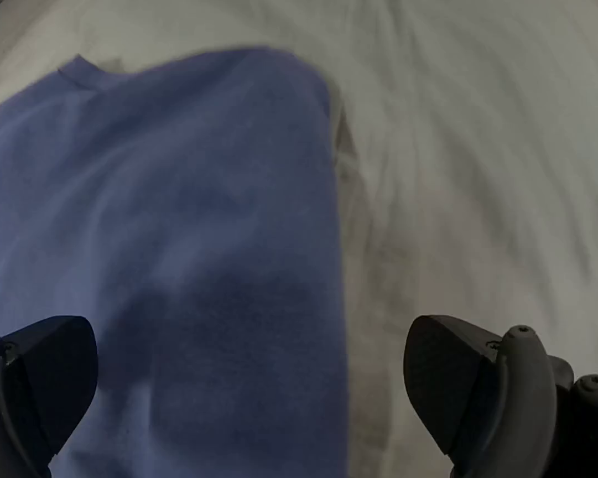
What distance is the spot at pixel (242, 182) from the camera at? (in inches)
roughly 5.6 in
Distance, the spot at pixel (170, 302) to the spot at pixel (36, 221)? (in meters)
roughly 0.097 m
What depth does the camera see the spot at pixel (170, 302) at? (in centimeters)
roughly 12.3 cm
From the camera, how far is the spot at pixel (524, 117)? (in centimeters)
roughly 20.6 cm
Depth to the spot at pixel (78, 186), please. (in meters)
roughly 0.139 m
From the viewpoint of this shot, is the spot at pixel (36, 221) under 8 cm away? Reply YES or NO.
NO
